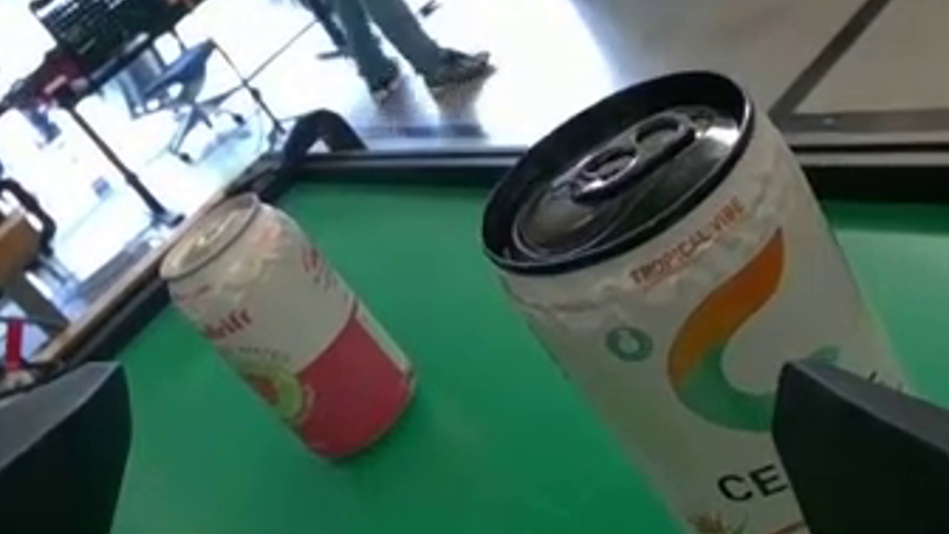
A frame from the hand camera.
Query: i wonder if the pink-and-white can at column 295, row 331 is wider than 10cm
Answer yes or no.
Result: no
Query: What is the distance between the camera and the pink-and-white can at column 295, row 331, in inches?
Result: 15.9in
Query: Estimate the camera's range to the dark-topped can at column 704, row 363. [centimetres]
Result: 16.5cm
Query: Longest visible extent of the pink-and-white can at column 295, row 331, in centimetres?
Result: 13.7cm
